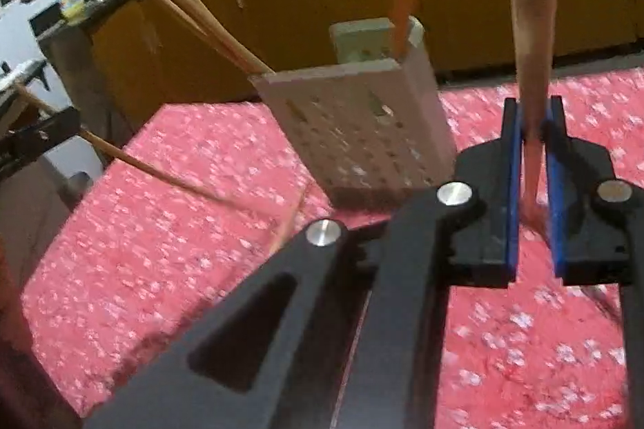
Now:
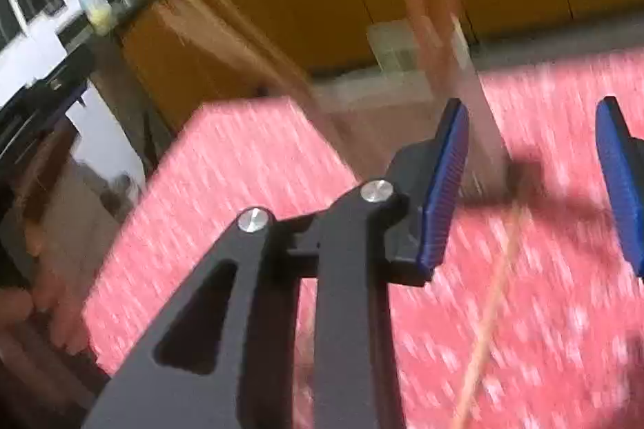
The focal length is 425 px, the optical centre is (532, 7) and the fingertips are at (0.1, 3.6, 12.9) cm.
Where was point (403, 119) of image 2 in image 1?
[356, 106]
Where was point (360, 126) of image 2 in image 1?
[314, 113]
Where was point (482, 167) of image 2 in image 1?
[433, 163]
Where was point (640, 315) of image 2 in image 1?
[589, 319]
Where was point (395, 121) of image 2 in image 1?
[348, 108]
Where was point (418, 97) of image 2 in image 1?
[371, 82]
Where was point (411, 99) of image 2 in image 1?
[363, 84]
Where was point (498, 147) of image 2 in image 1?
[449, 148]
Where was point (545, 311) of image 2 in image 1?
[485, 310]
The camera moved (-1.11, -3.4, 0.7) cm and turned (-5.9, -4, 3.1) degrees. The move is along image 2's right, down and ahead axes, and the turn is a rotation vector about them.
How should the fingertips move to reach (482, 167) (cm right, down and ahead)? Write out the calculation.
In image 1: (433, 163)
Lens distortion: small
Without the rotation = (433, 163) rotated by (5.9, 4, -3.1) degrees = (473, 117)
Disparity in y = 117 - 167 = -50 px
Pixels from centre = 117 - 7 = 110 px
Depth = (focal length * move down - pixels from centre * move ahead) / disparity = (425 * (-3.4) - 110 * 0.7) / (-50) = (-1445 - 77) / (-50) = -1522 / (-50) = 30.4 cm
Right of the camera ~ -3.8 cm
Down from the camera ~ 12.1 cm
From the fingertips = (right, down, depth) - fingertips = (-3.8, 12.1, 30.4) - (0.1, 3.6, 12.9) = (-3.9, 8.5, 17.5) cm
Between the fingers? no
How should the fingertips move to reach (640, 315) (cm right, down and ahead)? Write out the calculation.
In image 1: (589, 319)
Lens distortion: too large to triangulate
Estimated depth ~ 21.6 cm
Right of the camera ~ 7.0 cm
Down from the camera ~ 20.1 cm
From the fingertips = (right, down, depth) - fingertips = (7.0, 20.1, 21.6) - (0.1, 3.6, 12.9) = (6.9, 16.5, 8.7) cm
Between the fingers? no
